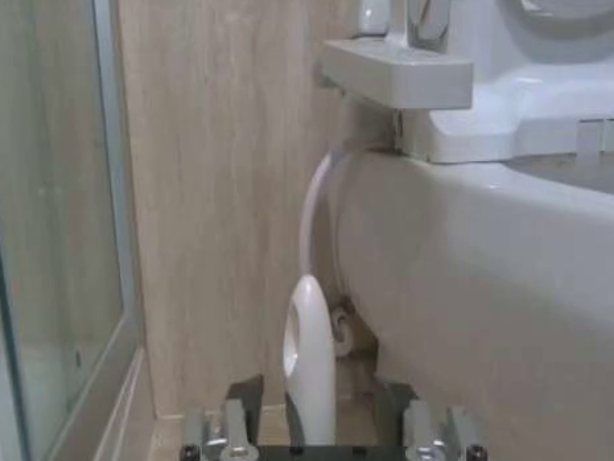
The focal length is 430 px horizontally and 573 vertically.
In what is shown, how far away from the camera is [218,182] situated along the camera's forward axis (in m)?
0.797

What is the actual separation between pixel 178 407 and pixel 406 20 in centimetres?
67.7

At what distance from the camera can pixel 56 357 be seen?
0.517 m

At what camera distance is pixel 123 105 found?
28.57 inches

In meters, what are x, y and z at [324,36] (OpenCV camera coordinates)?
(0.029, -0.261, 0.780)

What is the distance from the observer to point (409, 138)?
501mm

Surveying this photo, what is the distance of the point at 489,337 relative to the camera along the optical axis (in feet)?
1.257

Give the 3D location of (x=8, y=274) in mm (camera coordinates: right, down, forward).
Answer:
(-298, 33, 419)

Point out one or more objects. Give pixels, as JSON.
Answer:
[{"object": "white brush handle", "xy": [310, 336]}]

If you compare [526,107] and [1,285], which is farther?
[526,107]

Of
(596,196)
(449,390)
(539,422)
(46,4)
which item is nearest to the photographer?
(596,196)

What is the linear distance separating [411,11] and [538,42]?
15.5cm

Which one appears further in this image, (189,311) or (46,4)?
(189,311)

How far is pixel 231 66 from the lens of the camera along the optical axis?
0.765 meters

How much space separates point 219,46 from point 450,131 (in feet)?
1.513

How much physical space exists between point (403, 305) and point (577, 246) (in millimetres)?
238

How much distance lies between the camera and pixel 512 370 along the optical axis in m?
0.370

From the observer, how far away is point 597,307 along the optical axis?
11.36 inches
